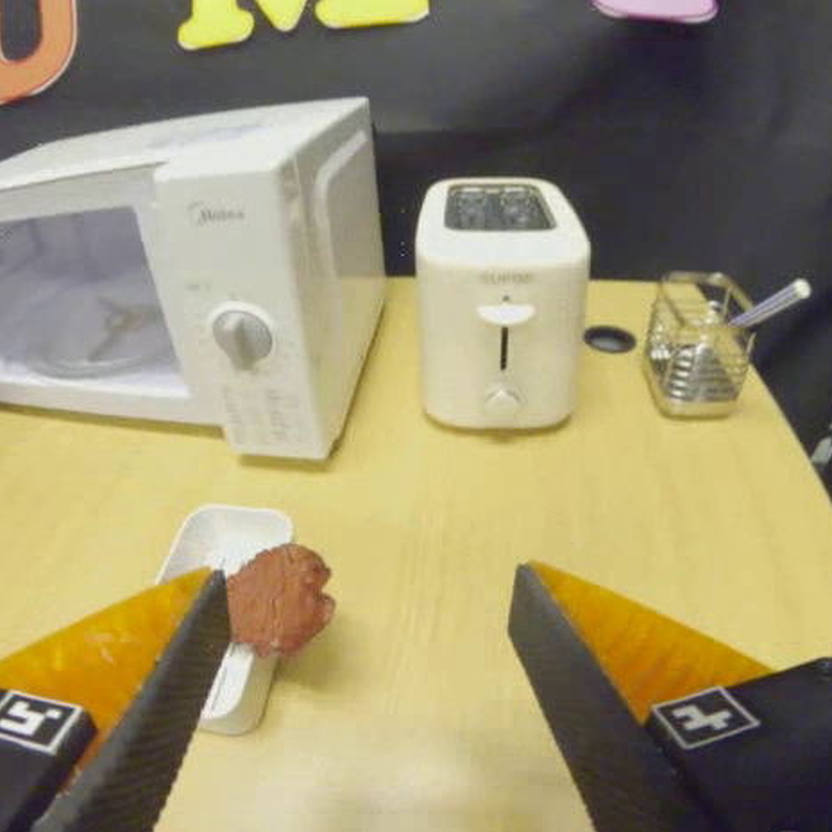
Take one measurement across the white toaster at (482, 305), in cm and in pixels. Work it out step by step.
Physical size ≈ 12.4 cm
Endpoints: (417, 305), (585, 305)
Size in pixels = 585 - 417 = 168 px
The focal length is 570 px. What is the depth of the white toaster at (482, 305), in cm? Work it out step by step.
Distance = focal length * physical size / size in pixels = 570 * 12.4 / 168 = 42.1 cm
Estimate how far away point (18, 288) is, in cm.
51.2
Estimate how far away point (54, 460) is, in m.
0.46
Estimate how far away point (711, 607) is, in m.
0.27
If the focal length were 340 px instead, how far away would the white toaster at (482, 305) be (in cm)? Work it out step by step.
Distance = focal length * physical size / size in pixels = 340 * 12.4 / 168 = 25.1 cm
